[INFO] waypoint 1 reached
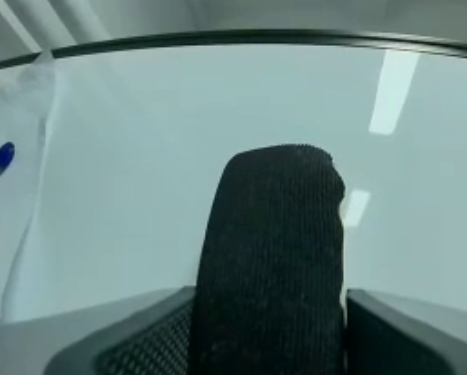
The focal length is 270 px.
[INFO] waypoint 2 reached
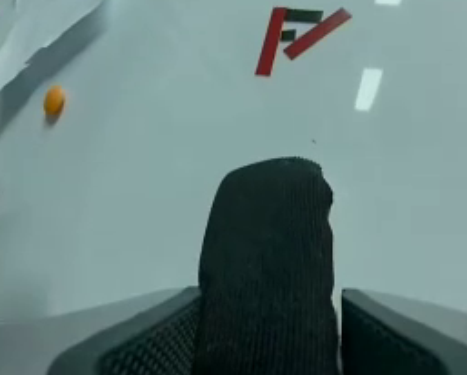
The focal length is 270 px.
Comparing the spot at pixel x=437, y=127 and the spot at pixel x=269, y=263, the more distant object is the spot at pixel x=437, y=127.
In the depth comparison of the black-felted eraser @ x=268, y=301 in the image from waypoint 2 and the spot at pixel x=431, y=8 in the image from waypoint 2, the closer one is the black-felted eraser @ x=268, y=301 in the image from waypoint 2.
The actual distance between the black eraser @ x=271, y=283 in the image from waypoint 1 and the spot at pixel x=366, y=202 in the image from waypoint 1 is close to 83 millimetres.
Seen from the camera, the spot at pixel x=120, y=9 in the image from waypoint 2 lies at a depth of 235 millimetres.
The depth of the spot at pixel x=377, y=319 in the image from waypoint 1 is 65 millimetres.
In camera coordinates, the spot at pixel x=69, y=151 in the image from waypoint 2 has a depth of 231 millimetres.
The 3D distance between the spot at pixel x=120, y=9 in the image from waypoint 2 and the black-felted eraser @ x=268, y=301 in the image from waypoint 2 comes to 288 millimetres.
